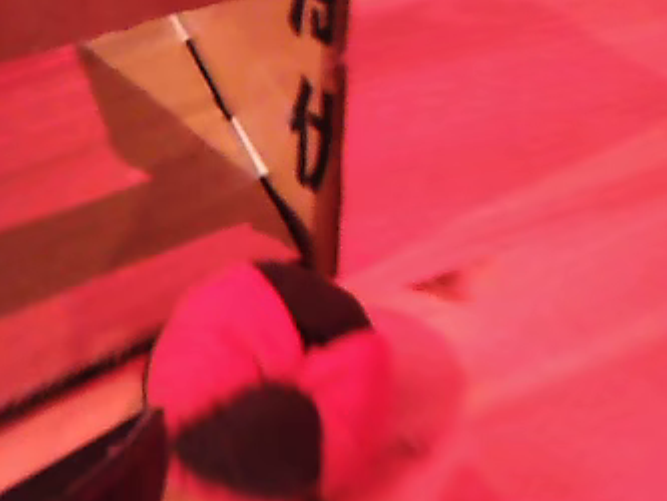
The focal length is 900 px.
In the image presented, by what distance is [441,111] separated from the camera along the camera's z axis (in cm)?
32.6

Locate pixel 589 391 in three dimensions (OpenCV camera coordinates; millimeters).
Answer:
(70, 39, 244)

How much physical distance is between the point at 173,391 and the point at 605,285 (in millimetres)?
139

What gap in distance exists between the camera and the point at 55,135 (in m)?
0.25

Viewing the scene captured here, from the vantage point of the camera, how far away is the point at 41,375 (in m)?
0.23

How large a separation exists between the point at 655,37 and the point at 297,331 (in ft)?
0.78

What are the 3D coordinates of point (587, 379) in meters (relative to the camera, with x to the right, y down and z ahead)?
(0.070, 0.036, 0.246)

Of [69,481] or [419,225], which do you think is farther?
[419,225]

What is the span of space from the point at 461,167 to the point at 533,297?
0.196ft

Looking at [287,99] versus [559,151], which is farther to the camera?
[559,151]

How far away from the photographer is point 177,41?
264 millimetres

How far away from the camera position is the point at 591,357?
0.826ft

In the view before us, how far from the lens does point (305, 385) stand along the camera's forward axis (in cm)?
19.9

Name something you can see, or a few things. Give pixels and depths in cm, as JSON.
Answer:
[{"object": "footbag", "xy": [267, 387], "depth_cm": 19.7}]

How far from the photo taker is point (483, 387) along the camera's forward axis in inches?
9.60

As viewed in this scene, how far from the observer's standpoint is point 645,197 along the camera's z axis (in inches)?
11.74

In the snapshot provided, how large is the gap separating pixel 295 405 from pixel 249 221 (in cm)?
7.5

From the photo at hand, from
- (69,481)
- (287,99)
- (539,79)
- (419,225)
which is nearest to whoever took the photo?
(69,481)
